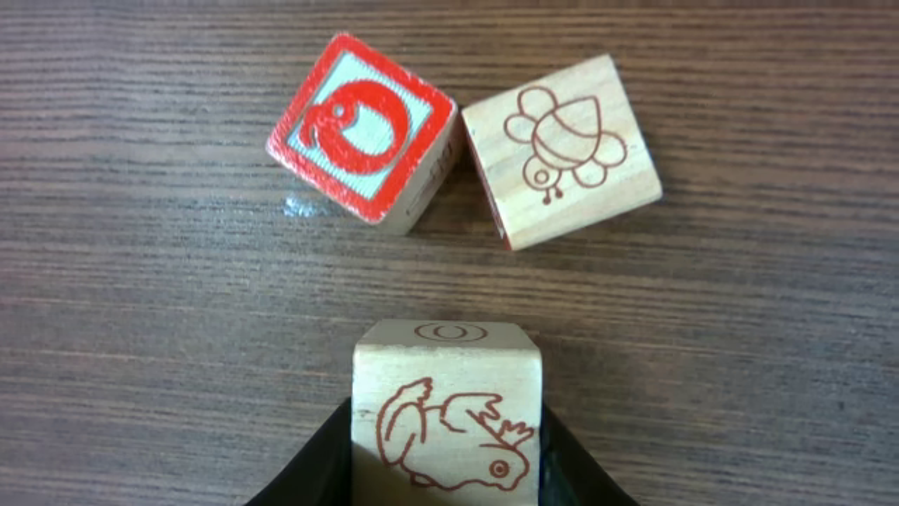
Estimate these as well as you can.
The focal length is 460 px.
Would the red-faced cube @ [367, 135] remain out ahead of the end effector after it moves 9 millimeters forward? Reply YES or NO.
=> YES
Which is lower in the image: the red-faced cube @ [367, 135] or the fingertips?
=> the fingertips
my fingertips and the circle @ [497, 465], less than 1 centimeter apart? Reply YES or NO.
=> NO
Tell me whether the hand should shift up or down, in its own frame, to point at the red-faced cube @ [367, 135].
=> up
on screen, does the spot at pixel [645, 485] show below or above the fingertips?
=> below
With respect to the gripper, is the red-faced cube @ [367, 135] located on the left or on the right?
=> left
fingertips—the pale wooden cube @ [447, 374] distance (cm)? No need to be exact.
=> 3 centimeters
